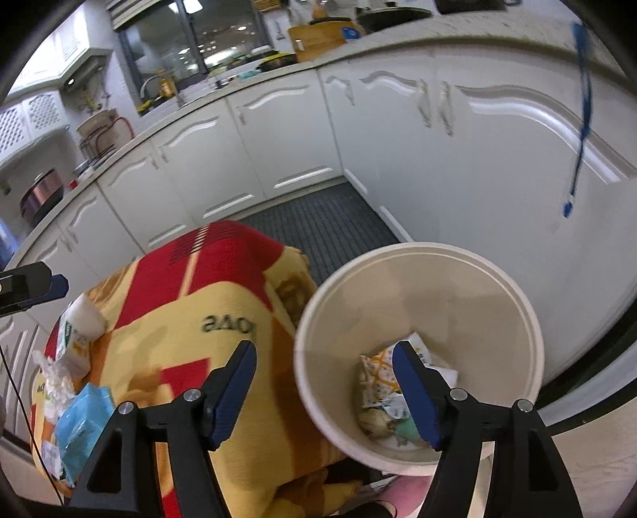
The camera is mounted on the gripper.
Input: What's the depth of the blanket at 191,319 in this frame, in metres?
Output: 0.214
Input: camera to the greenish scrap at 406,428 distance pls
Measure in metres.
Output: 0.342
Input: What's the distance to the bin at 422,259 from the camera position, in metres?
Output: 0.306
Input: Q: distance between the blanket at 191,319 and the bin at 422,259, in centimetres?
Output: 28.5
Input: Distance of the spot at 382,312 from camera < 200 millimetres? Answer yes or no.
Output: No
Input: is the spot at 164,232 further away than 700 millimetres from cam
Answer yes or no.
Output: Yes
